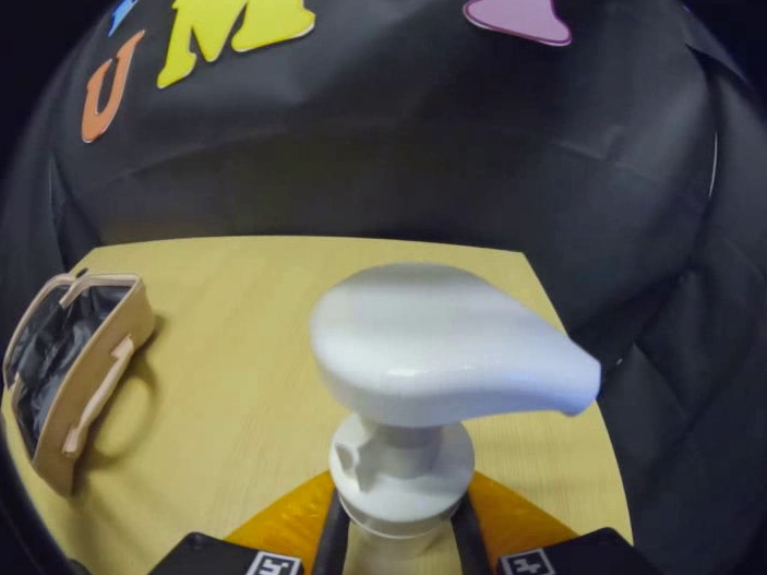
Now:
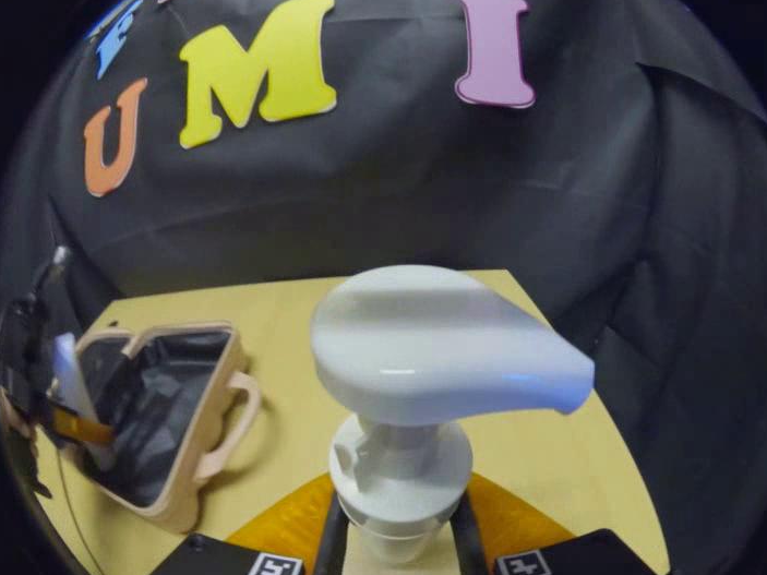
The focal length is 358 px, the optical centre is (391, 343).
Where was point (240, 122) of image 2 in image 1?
[212, 56]
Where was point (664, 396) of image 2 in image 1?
[690, 438]
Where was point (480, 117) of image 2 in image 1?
[497, 48]
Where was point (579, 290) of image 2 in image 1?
[613, 291]
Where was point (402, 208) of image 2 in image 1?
[393, 157]
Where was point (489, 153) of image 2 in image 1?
[512, 98]
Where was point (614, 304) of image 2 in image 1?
[650, 320]
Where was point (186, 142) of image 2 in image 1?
[161, 82]
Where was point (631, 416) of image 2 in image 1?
[645, 453]
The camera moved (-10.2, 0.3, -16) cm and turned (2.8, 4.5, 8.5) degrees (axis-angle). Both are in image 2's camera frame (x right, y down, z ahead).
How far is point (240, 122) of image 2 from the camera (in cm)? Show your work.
Same point in image 1: (212, 56)
Lens distortion: too large to triangulate
Estimated depth ≈ 51.3 cm
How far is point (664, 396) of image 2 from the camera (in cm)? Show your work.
Same point in image 1: (690, 438)
Lens distortion: too large to triangulate
Estimated depth ≈ 72.4 cm
